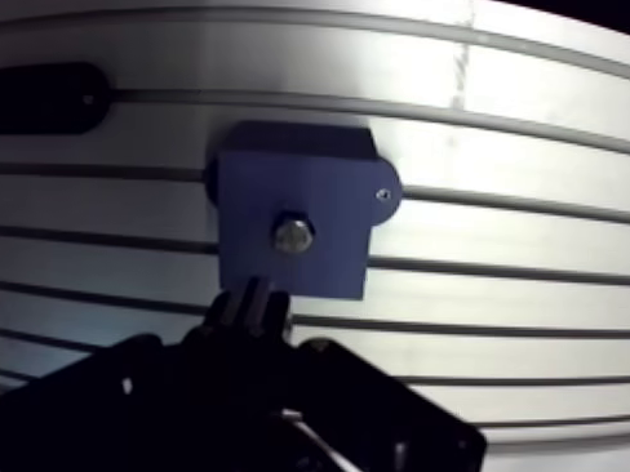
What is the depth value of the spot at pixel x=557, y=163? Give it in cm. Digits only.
28.5

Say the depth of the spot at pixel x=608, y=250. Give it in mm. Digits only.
308

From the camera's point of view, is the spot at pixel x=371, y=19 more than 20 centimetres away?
yes

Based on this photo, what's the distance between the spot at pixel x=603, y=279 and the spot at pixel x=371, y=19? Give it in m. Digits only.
0.248

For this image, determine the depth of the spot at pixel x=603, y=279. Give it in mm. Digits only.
323

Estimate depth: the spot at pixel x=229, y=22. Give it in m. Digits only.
0.262

